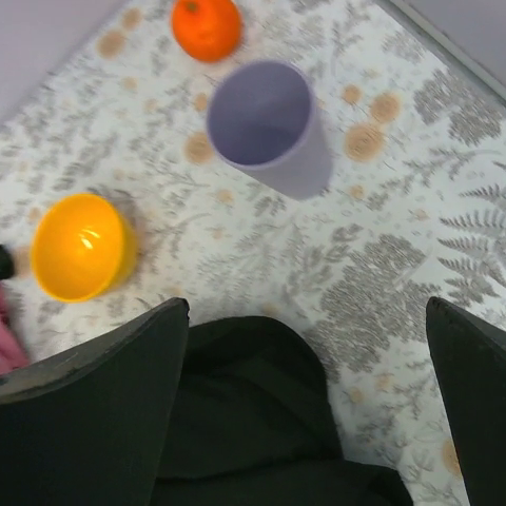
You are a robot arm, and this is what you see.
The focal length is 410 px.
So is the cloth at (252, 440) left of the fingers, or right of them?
Left.

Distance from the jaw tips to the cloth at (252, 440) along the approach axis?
1.0 centimeters.

